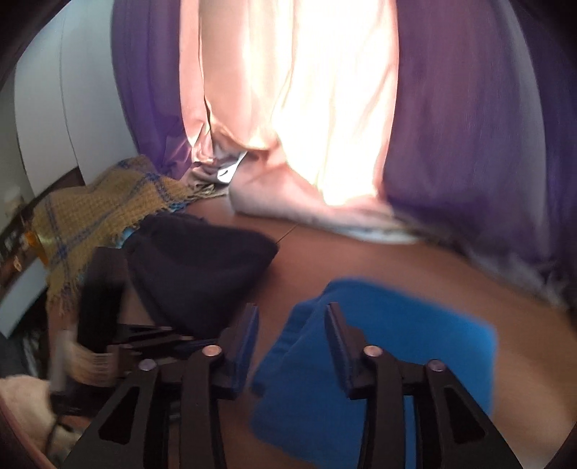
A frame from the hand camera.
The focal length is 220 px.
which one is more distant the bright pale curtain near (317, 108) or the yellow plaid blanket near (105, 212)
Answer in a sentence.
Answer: The yellow plaid blanket is more distant.
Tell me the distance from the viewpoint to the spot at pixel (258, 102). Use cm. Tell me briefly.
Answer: Around 31.7 cm.
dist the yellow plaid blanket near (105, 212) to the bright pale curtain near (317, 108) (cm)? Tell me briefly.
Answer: Best guess: 58.3 cm.
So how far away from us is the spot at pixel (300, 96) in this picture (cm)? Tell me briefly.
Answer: Approximately 30.4 cm.
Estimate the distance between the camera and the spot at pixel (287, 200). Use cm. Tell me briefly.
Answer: Roughly 39.9 cm from the viewpoint.
